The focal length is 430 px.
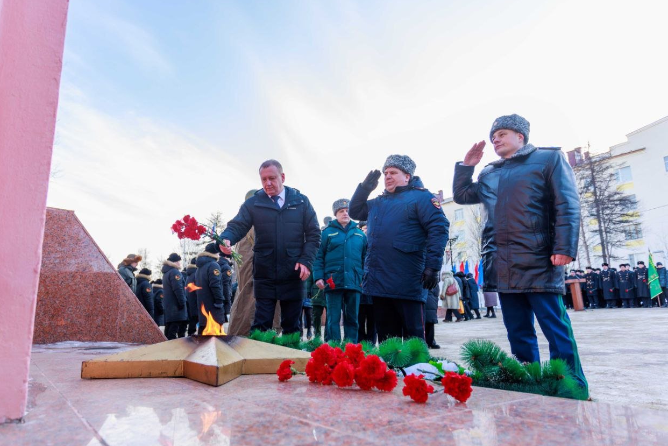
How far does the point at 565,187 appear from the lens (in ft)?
9.82

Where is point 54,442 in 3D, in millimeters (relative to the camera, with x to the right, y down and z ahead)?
(-823, 645, 1271)

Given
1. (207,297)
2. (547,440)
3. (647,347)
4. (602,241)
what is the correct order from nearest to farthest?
1. (547,440)
2. (647,347)
3. (207,297)
4. (602,241)

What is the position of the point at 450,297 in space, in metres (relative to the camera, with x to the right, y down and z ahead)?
(3.54, 2.26, 13.21)

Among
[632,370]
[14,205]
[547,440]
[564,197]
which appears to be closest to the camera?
[547,440]

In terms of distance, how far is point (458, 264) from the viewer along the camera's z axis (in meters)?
45.9

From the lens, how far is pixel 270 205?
4.40 meters

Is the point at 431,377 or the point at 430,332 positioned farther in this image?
the point at 430,332

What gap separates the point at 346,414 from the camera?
5.31 ft

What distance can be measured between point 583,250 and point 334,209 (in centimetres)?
3908

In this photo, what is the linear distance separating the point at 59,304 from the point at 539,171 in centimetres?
577

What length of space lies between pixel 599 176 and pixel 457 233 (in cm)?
2167

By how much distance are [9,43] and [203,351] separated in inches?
69.5

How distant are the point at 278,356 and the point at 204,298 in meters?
4.57

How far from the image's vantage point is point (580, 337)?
6938mm

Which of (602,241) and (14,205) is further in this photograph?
(602,241)

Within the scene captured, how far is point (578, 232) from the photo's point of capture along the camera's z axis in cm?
292

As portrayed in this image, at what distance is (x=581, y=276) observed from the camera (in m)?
22.1

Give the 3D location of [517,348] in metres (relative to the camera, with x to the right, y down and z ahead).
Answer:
(1.31, 0.89, 3.09)

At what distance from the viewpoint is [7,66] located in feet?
5.56

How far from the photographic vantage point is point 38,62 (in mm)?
1729

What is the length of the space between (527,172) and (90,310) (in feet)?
18.2

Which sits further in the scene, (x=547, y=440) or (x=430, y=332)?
(x=430, y=332)
